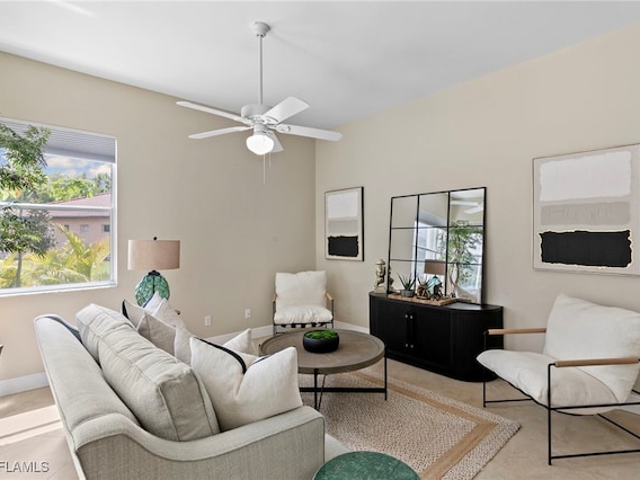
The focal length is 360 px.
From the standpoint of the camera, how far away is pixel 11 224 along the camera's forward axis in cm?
280

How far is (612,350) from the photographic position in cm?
234

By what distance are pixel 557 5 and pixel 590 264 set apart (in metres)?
1.97

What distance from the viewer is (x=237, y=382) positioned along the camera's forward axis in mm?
1405

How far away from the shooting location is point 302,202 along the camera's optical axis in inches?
212

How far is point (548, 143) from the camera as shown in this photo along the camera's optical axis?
315cm

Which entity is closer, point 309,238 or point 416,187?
point 416,187

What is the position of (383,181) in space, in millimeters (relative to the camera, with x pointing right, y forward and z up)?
(818, 4574, 742)

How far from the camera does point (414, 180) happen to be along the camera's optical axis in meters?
4.24

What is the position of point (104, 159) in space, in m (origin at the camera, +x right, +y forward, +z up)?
(-2.19, 3.74, 0.82)

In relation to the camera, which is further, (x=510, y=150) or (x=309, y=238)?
(x=309, y=238)

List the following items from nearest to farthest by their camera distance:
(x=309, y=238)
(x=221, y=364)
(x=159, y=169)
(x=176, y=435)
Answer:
(x=176, y=435), (x=221, y=364), (x=159, y=169), (x=309, y=238)

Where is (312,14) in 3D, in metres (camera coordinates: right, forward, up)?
(-0.05, 2.59, 1.63)

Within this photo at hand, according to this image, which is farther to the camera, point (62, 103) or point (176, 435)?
point (62, 103)

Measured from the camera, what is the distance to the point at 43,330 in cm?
192

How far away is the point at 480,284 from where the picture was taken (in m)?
3.56

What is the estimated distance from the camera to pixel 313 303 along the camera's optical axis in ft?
15.5

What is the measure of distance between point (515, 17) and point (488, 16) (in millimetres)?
213

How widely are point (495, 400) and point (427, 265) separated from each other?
1.53m

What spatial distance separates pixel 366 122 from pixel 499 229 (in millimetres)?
2257

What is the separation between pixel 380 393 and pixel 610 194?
2.48 meters

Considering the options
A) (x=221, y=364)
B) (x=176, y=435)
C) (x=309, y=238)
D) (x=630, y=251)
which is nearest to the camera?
(x=176, y=435)

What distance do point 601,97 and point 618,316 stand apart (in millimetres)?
1753
